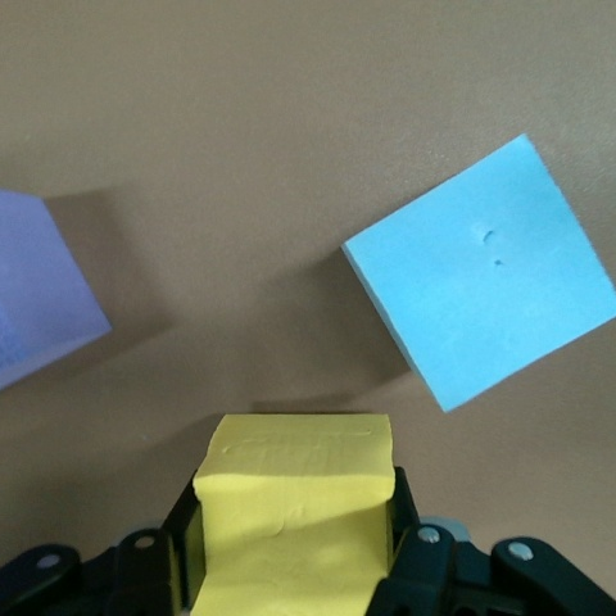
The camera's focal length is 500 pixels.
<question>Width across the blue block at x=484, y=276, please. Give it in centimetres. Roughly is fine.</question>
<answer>6 cm</answer>
